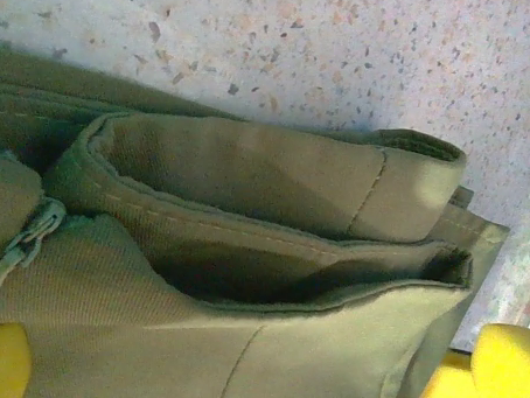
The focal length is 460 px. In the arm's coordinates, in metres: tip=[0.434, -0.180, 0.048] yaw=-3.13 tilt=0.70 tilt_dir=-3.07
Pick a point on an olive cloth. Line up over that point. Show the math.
Olive cloth: at (249, 291)
Spot straight below the gripper: (232, 334)
Gap right in the picture ≈ 0.012 m
Gap up in the picture ≈ 0.000 m
Picture right, in the arm's axes = (cos(yaw), sin(yaw)) = (cos(-3.13), sin(-3.13)) = (-1.000, -0.012)
Picture up, in the arm's axes = (-sin(yaw), cos(yaw)) = (0.012, -1.000)
Move = gap right * picture right + gap up * picture up = 0.012 * (-1.000, -0.012) + 0.000 * (0.012, -1.000) = (-0.012, 0.000) m
New position = tip + move = (0.434, -0.180) + (-0.012, 0.000) = (0.422, -0.180) m
Distance to move = sqrt((-0.012)^2 + 0.000^2) = 0.012 m
Lined up before the move (within 0.02 m)? 0.012 < 0.02, so yes
